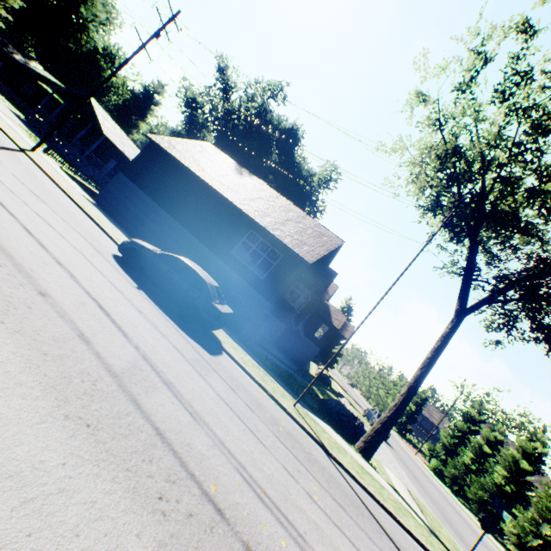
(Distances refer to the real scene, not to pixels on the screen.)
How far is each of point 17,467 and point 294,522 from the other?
4.07 metres

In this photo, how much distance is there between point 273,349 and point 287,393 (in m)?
20.0

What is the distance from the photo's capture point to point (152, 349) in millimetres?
5934

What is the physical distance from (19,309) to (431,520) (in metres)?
16.2

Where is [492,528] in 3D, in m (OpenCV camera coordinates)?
(7.34, 8.56, 9.34)

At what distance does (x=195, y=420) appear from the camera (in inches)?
189

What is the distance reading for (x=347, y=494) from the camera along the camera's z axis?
23.8 feet

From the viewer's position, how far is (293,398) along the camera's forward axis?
460 inches

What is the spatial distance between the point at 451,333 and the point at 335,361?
42308mm

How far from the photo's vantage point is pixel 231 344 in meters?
11.4

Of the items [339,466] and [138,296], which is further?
[339,466]

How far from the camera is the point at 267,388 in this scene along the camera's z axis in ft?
32.2

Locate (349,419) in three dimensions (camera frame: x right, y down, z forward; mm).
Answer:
(3955, 7659, 14633)

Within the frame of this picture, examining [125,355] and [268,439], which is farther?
[268,439]

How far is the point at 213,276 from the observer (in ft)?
108

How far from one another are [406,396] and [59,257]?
14297 millimetres

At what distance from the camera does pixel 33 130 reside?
2661cm

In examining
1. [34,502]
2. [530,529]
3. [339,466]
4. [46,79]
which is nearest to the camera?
[34,502]

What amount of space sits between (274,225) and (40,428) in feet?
56.0

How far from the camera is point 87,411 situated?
3.26 m

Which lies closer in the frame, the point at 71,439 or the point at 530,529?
the point at 71,439

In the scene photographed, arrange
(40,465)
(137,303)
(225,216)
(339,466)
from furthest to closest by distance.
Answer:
(225,216) > (339,466) > (137,303) > (40,465)

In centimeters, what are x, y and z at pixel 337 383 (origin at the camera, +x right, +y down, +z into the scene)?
(1038, 1821, 4644)
